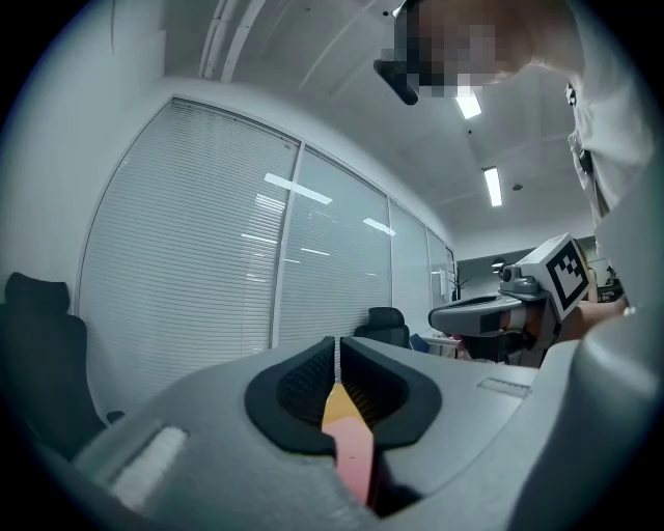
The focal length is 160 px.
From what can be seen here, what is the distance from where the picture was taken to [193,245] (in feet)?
1.970

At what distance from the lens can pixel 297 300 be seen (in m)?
0.917

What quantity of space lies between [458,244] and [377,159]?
12.373 feet

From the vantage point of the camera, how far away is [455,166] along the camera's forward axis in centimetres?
221.2

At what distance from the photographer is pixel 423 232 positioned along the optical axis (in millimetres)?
2350

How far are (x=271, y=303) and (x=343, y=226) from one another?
0.789 m

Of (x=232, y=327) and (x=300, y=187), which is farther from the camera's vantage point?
(x=300, y=187)

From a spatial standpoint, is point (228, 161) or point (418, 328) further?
point (418, 328)

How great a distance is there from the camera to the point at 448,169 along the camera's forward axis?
2.314 m

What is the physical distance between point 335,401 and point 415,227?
2301 mm

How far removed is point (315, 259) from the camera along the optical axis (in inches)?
40.64

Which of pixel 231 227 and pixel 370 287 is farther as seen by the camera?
pixel 370 287

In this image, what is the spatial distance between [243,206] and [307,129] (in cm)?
98.5

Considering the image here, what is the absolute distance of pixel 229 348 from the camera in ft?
2.121

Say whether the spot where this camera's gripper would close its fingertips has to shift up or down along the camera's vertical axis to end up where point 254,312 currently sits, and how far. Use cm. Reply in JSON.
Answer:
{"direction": "down", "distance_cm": 20.2}

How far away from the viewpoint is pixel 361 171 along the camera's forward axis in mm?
1503

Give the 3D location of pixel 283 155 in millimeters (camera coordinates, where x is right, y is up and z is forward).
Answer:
(-363, 782, 956)

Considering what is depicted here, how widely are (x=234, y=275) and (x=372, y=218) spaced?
4.222ft

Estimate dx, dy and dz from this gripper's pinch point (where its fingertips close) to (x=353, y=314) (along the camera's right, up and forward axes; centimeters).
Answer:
(13.7, -34.1, 107.3)

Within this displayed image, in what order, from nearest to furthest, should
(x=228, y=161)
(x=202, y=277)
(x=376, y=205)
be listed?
(x=202, y=277)
(x=228, y=161)
(x=376, y=205)

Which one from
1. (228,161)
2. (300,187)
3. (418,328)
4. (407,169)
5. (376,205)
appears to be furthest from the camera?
(407,169)

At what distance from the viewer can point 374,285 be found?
4.530ft

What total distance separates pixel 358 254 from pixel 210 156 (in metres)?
1.248

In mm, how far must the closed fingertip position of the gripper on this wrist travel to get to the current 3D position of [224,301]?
794

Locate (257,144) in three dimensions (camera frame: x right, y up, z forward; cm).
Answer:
(-51.6, 80.7, 83.9)

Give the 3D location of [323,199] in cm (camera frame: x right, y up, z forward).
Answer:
(-8.7, 49.2, 113.3)

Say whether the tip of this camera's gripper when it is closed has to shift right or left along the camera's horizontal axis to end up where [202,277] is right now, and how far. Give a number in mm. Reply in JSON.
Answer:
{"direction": "left", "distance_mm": 637}
